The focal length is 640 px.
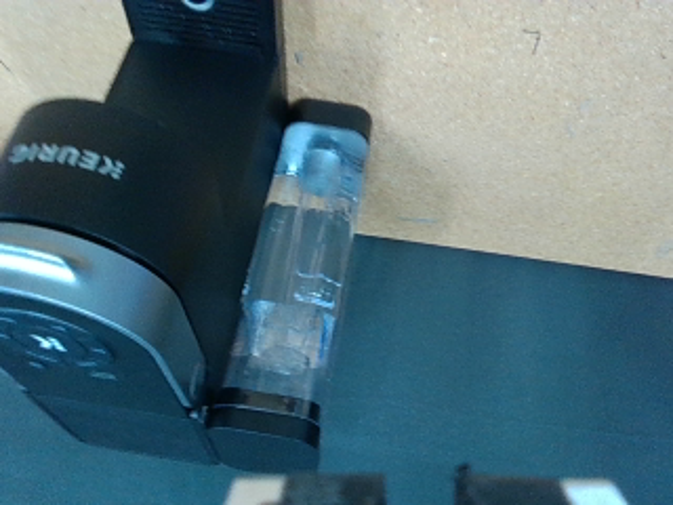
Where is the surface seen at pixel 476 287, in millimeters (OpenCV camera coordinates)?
(147, 41, 732)

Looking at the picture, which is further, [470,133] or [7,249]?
[470,133]

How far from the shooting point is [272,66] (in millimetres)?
515

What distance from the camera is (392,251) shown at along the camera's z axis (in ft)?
2.472

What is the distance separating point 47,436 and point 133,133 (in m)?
0.425

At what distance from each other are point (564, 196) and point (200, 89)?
371mm

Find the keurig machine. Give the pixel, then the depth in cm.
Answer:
(127, 232), 31.6 cm

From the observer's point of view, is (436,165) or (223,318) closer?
(223,318)

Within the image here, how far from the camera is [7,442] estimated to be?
0.629 meters

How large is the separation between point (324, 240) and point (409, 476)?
0.843 ft

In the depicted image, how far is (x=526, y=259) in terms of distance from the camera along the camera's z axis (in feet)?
2.467

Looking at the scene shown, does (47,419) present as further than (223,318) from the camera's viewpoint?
Yes

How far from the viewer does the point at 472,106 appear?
22.28 inches

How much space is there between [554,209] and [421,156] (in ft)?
0.505

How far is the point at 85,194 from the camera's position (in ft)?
1.024

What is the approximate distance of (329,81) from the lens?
1.858 ft

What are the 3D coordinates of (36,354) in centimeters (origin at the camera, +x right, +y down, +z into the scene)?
(-17.0, 5.6, 35.4)

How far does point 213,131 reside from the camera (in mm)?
478
